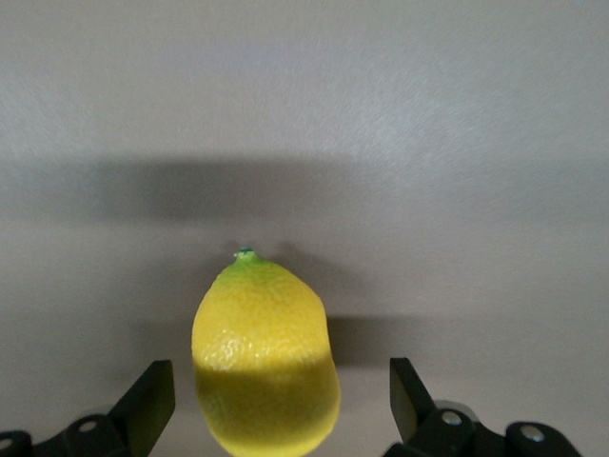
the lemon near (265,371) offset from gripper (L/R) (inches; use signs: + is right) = -0.2
